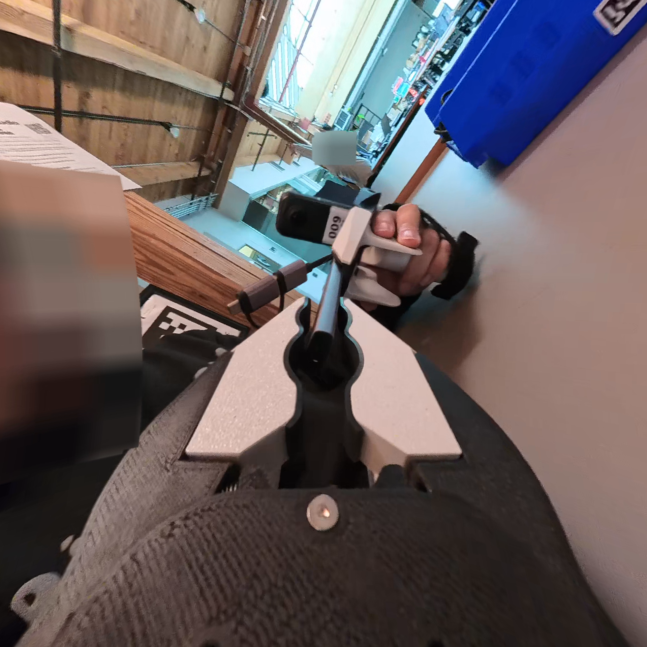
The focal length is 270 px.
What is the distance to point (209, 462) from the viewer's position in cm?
6.2

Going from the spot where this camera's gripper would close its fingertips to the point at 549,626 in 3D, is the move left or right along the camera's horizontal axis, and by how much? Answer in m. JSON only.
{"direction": "right", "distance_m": 0.032}

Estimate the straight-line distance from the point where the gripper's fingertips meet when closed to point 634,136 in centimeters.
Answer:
23.8

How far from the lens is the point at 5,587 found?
0.624ft

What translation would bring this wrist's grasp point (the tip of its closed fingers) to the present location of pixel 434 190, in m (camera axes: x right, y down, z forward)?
(0.211, -0.237, 0.363)

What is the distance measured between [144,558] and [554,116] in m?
0.434

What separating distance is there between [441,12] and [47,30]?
211.36 inches

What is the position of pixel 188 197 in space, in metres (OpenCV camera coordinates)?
(-2.436, -2.277, 4.911)

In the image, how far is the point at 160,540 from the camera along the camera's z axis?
0.151 ft

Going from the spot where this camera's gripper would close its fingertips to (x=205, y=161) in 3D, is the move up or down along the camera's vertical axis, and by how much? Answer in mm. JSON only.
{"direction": "up", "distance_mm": 2898}

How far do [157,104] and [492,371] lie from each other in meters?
4.798

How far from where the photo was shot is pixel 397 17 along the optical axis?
476.0 centimetres

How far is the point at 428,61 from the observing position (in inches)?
164.77

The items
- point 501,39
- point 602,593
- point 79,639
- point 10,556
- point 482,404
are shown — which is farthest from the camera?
point 501,39

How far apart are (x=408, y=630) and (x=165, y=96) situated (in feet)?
16.203

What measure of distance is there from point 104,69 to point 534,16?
3.979m

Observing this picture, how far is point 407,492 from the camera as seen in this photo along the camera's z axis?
0.173 ft

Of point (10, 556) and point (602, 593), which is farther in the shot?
point (10, 556)

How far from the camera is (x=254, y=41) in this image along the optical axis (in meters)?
4.019

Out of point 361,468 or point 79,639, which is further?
point 361,468

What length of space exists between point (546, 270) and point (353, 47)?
6991 mm

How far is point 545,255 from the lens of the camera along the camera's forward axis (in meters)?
0.195

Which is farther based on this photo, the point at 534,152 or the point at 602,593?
the point at 534,152

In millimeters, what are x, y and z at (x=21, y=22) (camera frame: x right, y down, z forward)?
(-1961, -1957, 1764)

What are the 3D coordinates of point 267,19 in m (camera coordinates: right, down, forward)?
(-0.807, -4.343, 3.881)

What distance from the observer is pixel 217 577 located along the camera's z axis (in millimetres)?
42

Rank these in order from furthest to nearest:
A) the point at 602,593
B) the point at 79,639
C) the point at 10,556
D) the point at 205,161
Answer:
1. the point at 205,161
2. the point at 10,556
3. the point at 602,593
4. the point at 79,639
